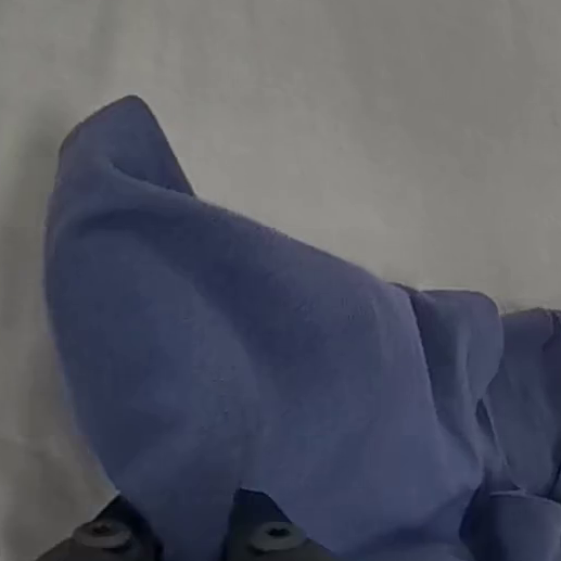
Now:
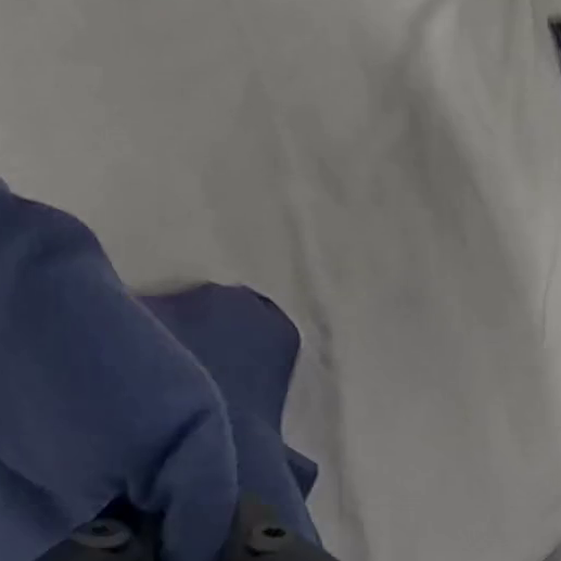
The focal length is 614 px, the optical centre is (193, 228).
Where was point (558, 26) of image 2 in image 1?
out of view
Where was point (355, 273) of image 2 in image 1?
out of view
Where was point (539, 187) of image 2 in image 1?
out of view
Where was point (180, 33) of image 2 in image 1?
[535, 138]
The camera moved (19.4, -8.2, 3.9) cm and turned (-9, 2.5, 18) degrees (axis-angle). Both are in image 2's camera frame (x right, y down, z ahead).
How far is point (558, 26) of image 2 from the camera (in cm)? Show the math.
Same point in image 1: out of view, so can't triangulate
Depth ≈ 54.3 cm
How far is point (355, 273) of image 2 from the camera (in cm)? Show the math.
Same point in image 1: out of view, so can't triangulate
Depth ≈ 31.8 cm
